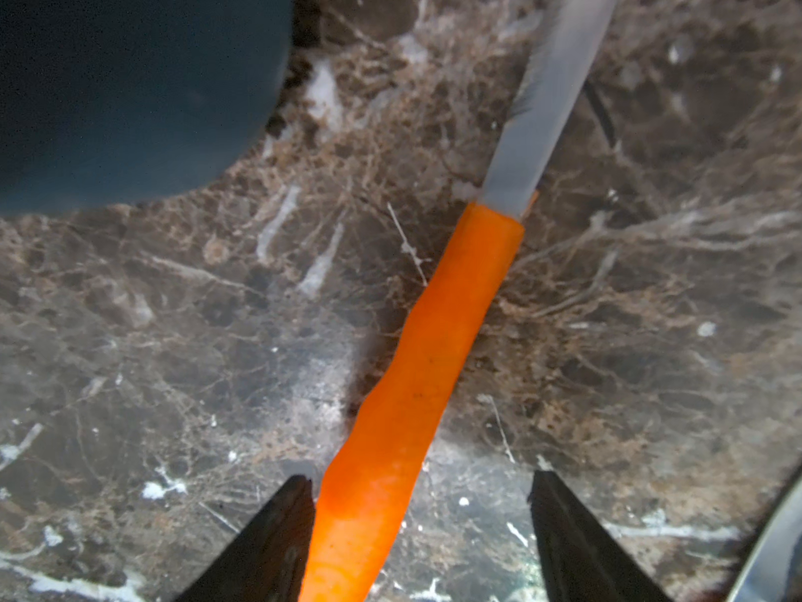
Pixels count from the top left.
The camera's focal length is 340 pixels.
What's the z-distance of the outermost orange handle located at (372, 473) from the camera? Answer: 9.3 cm
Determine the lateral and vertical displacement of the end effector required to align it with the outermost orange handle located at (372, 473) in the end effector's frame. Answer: left: 1.5 cm, up: 0.6 cm
